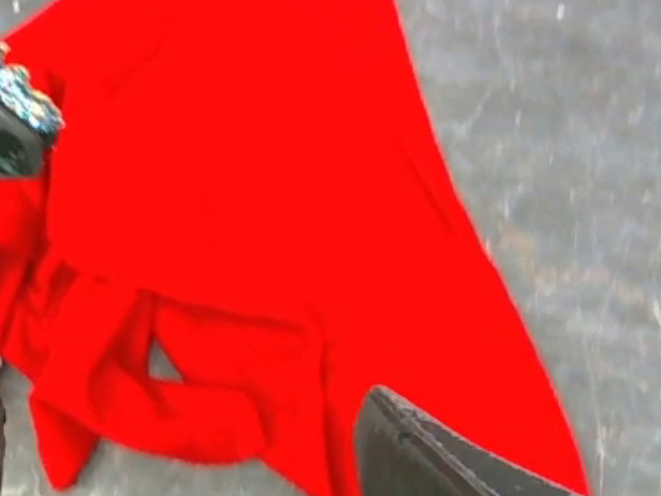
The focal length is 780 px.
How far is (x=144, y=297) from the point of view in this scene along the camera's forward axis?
0.398 m

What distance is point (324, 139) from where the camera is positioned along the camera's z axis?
0.486m

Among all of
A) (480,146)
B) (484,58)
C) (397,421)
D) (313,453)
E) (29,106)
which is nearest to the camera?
(397,421)

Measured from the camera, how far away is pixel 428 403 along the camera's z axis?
397mm

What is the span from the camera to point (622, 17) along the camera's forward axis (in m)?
0.552

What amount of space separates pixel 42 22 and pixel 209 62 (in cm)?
13.2

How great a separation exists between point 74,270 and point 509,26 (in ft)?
1.078

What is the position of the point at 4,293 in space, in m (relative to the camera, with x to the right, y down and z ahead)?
(-0.178, 0.024, 0.403)

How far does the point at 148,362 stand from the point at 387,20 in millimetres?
285

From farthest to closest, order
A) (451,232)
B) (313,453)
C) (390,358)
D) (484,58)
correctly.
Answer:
(484,58)
(451,232)
(390,358)
(313,453)

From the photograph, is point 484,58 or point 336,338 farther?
point 484,58

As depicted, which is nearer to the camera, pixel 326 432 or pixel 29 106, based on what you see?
pixel 29 106

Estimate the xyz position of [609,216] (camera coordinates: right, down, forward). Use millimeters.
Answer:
(151, -16, 467)

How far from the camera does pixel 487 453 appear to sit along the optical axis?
11.1 cm

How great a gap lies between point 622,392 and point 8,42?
1.468ft

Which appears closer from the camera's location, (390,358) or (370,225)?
(390,358)

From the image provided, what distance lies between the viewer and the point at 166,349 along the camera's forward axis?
0.406m

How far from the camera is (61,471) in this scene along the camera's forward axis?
14.28 inches

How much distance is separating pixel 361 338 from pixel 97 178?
16.4cm

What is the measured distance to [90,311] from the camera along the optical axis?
1.235 feet

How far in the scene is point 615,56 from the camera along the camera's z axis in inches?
20.99

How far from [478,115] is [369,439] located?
394 millimetres

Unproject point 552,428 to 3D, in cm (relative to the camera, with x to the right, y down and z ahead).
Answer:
(10.4, 8.7, 38.8)
